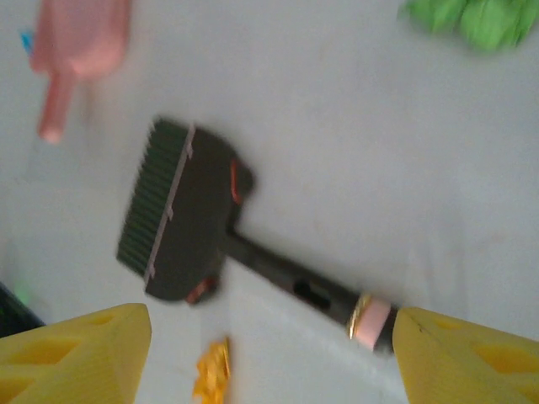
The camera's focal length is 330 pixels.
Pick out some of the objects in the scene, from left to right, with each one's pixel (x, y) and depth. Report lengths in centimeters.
- small blue object: [27, 36]; 40.5 cm
- pink dustpan: [76, 40]; 38.1 cm
- black brush: [191, 188]; 26.9 cm
- small orange object: [213, 368]; 25.2 cm
- green leafy object: [489, 25]; 17.1 cm

